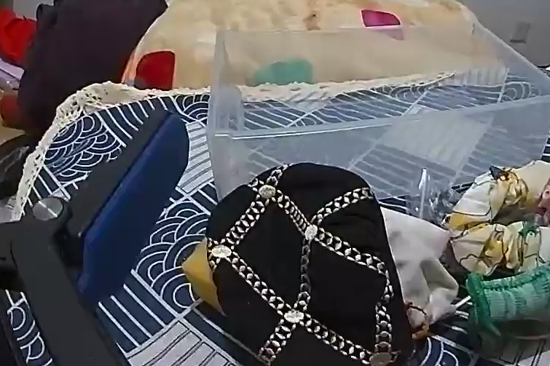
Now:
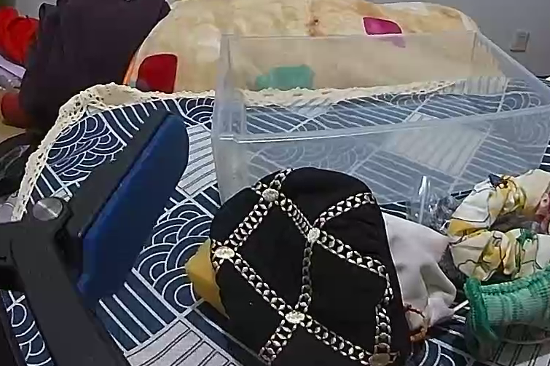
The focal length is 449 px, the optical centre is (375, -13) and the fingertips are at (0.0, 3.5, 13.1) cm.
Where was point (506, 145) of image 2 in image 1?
[507, 136]
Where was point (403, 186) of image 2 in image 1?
[402, 180]
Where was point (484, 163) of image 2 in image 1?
[484, 155]
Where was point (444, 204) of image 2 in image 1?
[444, 197]
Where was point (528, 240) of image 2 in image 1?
[531, 233]
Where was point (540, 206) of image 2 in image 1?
[543, 198]
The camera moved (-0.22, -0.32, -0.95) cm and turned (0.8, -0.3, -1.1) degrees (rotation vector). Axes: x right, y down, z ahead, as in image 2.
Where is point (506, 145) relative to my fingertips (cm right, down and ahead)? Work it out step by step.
Match in image 1: (507, 136)
Lens distortion: too large to triangulate
Estimated depth ≈ 30.3 cm
Right of the camera ≈ 9.5 cm
Down from the camera ≈ 11.5 cm
From the fingertips = (right, down, depth) - fingertips = (9.5, 11.5, 30.3) - (0.0, 3.5, 13.1) = (9.5, 8.0, 17.2) cm
Is that point where the fingertips would close? no
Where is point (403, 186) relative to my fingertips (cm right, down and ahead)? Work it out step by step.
Match in image 1: (402, 180)
Lens distortion: too large to triangulate
Estimated depth ≈ 28.8 cm
Right of the camera ≈ 1.9 cm
Down from the camera ≈ 13.7 cm
From the fingertips = (right, down, depth) - fingertips = (1.9, 13.7, 28.8) - (0.0, 3.5, 13.1) = (1.9, 10.2, 15.7) cm
Is that point where the fingertips would close? no
